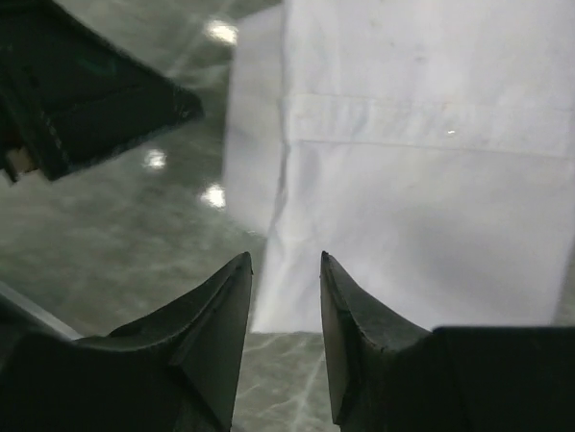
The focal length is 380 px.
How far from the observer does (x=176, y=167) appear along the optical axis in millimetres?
316

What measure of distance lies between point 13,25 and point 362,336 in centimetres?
16.7

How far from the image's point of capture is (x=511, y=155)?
0.822ft

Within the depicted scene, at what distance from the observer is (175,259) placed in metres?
0.329

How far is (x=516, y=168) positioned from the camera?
0.254 meters

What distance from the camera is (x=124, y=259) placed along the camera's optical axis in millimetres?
338

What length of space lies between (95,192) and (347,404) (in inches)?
12.67

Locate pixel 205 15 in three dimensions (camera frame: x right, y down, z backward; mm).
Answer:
(-63, -154, -292)

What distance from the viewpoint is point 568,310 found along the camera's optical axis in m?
0.278

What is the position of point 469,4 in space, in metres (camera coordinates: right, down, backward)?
(0.115, -0.134, -0.234)

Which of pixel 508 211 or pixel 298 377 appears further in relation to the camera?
pixel 298 377

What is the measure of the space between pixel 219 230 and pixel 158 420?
0.847 ft

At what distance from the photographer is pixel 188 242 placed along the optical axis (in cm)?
32.5

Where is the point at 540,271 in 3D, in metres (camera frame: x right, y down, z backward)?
(0.186, 0.041, -0.270)

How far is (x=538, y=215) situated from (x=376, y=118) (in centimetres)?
14.0

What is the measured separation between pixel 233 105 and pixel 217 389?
24.3cm

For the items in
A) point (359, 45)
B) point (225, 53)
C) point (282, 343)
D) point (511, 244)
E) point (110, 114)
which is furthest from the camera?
point (282, 343)

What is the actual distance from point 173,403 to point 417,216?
0.229 meters

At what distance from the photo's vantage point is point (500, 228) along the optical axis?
0.263 metres

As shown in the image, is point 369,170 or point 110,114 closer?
point 110,114

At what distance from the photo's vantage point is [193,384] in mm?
73

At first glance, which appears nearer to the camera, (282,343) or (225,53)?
(225,53)

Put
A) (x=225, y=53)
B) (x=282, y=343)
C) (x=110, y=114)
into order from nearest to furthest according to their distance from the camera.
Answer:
(x=110, y=114)
(x=225, y=53)
(x=282, y=343)
